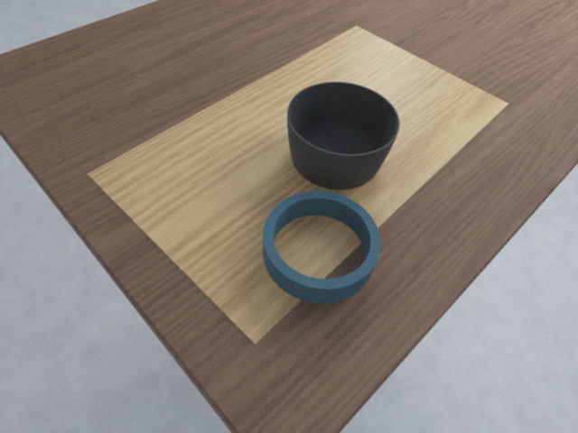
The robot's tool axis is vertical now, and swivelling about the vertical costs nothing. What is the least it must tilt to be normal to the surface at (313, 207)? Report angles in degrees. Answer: 90
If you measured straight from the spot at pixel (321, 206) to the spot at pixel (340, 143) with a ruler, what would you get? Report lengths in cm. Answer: 8.9
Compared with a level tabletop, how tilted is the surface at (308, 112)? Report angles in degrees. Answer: 82
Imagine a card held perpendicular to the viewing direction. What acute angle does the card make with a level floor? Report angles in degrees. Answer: 37
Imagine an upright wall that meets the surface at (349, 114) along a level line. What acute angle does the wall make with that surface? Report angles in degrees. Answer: 9
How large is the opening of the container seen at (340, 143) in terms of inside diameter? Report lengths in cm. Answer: 9.7
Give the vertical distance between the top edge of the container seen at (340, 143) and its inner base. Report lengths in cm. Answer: 4.5
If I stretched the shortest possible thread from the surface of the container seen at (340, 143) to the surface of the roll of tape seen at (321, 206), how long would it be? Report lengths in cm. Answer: 2.0
